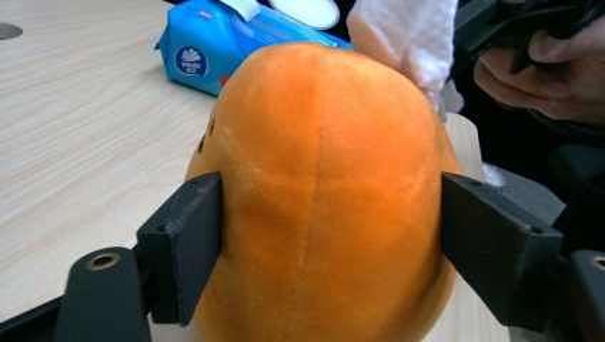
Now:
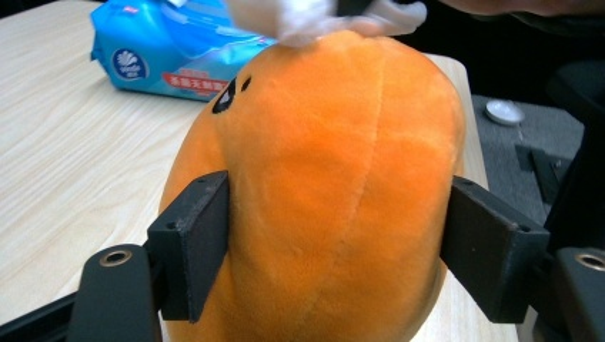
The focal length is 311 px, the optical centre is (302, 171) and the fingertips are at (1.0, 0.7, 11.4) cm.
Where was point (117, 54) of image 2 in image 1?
[183, 50]
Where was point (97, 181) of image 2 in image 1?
[150, 160]
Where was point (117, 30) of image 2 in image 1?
[189, 29]
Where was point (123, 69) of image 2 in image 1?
[184, 63]
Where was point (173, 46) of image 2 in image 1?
[237, 54]
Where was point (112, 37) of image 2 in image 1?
[182, 34]
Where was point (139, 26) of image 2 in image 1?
[210, 30]
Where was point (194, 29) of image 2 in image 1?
[258, 43]
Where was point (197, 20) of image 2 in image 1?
[262, 37]
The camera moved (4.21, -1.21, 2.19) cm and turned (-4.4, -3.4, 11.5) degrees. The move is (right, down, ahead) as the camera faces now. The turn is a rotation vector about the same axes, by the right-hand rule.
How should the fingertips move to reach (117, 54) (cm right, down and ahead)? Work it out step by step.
In image 1: (183, 50)
Lens distortion: small
With the camera's turn undone = (183, 50) rotated by (4.4, 3.4, -11.5) degrees = (176, 50)
Shift in x = 176 - 117 = 59 px
Pixels from centre = 176 - 302 = -126 px
Depth = (focal length · move right - pixels from centre · move ahead) / shift = (311 · 4.21 - (-126) · 2.19) / 59 = (1309.31 - (-275.94)) / 59 = 1585.25 / 59 = 26.9 cm
Right of the camera ≈ -16.2 cm
Down from the camera ≈ -10.2 cm
Offset = (right, down, depth) - fingertips = (-16.2, -10.2, 26.9) - (1.0, 0.7, 11.4) = (-17.2, -10.9, 15.5) cm
Between the fingers? no
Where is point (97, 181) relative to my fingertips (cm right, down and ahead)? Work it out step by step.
In image 1: (150, 160)
Lens distortion: small
With the camera's turn undone = (150, 160) rotated by (4.4, 3.4, -11.5) degrees = (170, 165)
Shift in x = 170 - 97 = 73 px
Pixels from centre = 170 - 302 = -132 px
Depth = (focal length · move right - pixels from centre · move ahead) / shift = (311 · 4.21 - (-132) · 2.19) / 73 = (1309.31 - (-289.08)) / 73 = 1598.39 / 73 = 21.9 cm
Right of the camera ≈ -14.6 cm
Down from the camera ≈ 0.7 cm
Offset = (right, down, depth) - fingertips = (-14.6, 0.7, 21.9) - (1.0, 0.7, 11.4) = (-15.6, 0.0, 10.5) cm
Between the fingers? no
